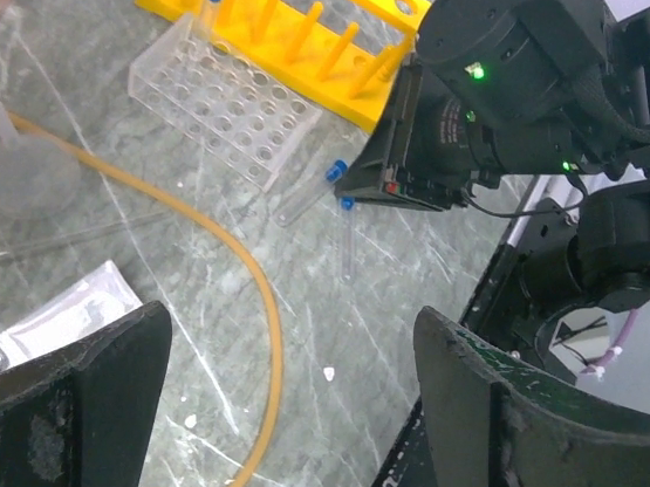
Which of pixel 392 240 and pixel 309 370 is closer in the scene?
pixel 309 370

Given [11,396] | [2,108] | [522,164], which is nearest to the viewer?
[11,396]

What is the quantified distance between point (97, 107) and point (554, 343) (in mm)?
445

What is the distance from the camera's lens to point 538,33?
22.5cm

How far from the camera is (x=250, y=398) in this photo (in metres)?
0.349

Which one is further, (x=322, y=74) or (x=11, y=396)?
(x=322, y=74)

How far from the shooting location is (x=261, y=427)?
345 mm

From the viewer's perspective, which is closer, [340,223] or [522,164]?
[522,164]

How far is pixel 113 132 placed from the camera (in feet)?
1.229

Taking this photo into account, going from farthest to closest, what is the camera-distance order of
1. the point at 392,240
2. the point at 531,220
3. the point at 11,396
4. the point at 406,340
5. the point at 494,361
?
the point at 531,220, the point at 392,240, the point at 406,340, the point at 494,361, the point at 11,396

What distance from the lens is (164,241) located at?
14.26 inches

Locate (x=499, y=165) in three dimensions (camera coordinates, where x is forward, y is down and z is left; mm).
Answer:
(310, -47, -106)

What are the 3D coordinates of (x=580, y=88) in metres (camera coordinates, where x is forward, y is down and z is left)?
(0.241, -0.073, -0.120)

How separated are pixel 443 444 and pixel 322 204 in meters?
0.325

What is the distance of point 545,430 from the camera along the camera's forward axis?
6.6 cm

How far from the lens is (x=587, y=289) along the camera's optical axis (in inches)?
16.16

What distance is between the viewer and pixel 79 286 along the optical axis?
31.8cm

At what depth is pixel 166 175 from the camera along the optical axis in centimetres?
38.0

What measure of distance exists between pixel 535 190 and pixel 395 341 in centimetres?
25.3

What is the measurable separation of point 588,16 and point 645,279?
0.224m

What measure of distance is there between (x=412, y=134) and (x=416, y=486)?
25.8 centimetres

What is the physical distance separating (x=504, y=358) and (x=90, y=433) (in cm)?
8.2

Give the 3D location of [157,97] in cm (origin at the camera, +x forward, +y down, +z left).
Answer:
(39.1, -11.3, 13.0)
